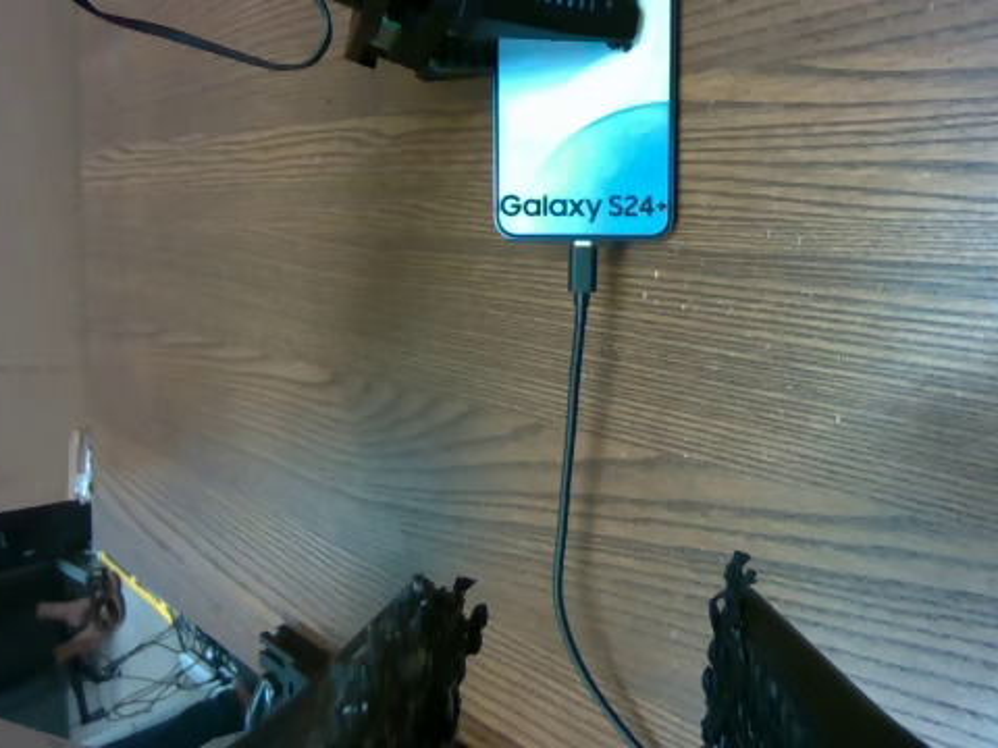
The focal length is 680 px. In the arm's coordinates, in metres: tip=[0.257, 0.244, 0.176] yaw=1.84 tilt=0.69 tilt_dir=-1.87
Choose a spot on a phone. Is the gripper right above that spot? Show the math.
Phone: pixel (585, 94)
Going straight down, the gripper lands at: (887, 433)
Error right in the picture ≈ -0.120 m
Error up in the picture ≈ 0.137 m
Picture right, in the arm's axes = (cos(yaw), sin(yaw)) = (cos(1.84), sin(1.84)) = (-0.266, 0.964)
Picture up, in the arm's axes = (-sin(yaw), cos(yaw)) = (-0.964, -0.266)
Move = error right · picture right + error up · picture up = -0.120 · (-0.266, 0.964) + 0.137 · (-0.964, -0.266) = (-0.100, -0.152) m
New position = tip + move = (0.257, 0.244) + (-0.100, -0.152) = (0.157, 0.092) m
Distance to move = √((-0.100)² + (-0.152)²) = 0.182 m
Lined up (within 0.02 m)? 0.182 ≥ 0.02, so no
